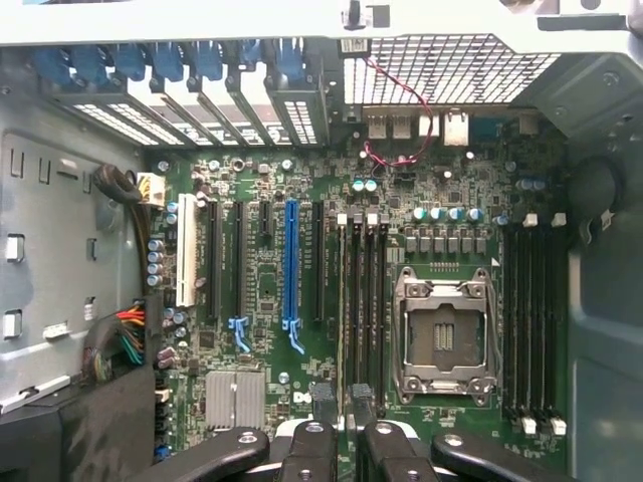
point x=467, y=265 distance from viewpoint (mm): 300
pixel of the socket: x=447, y=336
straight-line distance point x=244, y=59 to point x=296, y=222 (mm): 130
